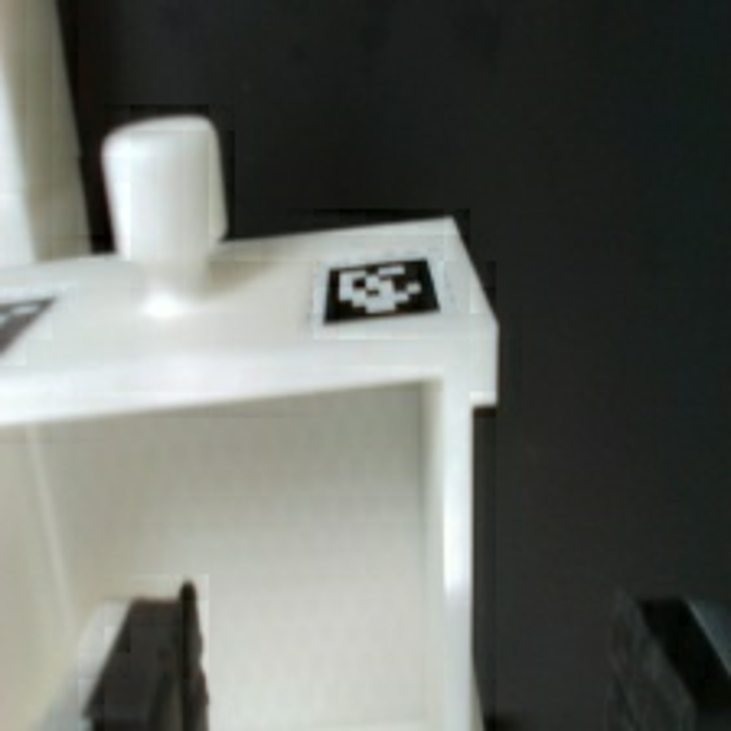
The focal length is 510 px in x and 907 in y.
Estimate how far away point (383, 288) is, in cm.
9.3
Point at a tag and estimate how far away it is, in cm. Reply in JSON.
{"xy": [383, 288], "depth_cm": 9.3}
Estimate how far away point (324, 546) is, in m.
0.139
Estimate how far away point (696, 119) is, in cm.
16.3
